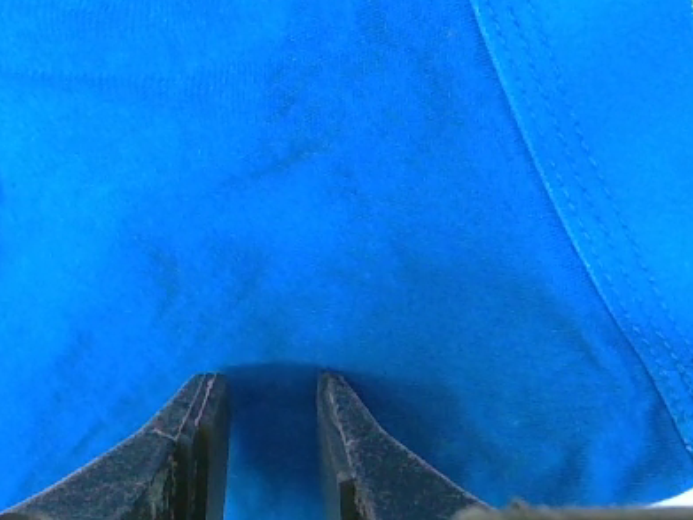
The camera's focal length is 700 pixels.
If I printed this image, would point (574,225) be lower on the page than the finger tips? no
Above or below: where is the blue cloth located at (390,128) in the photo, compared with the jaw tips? above
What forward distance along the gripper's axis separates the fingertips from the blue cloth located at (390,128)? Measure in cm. 2.5
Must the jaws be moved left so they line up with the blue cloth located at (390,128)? no
